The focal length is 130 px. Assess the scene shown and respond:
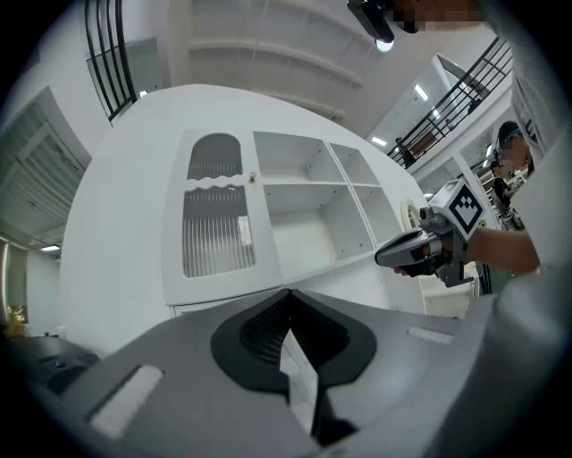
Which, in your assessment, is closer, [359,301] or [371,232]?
[371,232]

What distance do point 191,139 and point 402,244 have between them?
27.37 inches

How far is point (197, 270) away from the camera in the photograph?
0.283m

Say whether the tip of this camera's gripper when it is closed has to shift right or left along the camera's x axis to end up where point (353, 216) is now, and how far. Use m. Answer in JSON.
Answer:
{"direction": "right", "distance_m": 0.280}

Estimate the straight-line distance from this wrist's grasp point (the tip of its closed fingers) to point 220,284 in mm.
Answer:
253

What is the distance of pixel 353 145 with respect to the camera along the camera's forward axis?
1.263 m

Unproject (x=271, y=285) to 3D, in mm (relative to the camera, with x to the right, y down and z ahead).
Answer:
(-42, 147, 317)

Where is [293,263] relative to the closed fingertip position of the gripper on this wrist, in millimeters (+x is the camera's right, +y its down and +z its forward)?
(18, 115, 495)

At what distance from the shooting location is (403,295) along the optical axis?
602mm

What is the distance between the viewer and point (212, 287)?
274 mm

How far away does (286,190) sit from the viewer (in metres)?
0.494

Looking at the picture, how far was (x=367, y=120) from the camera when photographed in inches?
133.09

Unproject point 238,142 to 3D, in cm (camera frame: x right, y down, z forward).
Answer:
(-19.3, -32.6, 45.5)

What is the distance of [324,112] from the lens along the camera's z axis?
346.5cm

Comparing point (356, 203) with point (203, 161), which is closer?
point (203, 161)

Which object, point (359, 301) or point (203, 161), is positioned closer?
point (203, 161)

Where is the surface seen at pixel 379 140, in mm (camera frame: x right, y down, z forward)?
(3438, -3240, 3993)

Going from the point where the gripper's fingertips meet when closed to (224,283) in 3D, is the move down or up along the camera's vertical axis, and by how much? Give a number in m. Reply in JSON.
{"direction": "down", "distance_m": 0.079}

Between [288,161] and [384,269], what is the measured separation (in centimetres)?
89.7

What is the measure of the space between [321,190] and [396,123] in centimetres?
568.2

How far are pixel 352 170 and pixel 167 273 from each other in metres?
1.052

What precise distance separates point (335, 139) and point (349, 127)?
4213mm

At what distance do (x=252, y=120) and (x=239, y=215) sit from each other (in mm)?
1017

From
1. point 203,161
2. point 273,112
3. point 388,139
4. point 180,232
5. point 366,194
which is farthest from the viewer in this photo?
point 388,139

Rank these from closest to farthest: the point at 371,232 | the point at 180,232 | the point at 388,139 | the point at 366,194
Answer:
the point at 180,232 → the point at 371,232 → the point at 366,194 → the point at 388,139

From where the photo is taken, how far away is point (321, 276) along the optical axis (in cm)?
62.5

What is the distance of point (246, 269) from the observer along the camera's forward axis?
312 millimetres
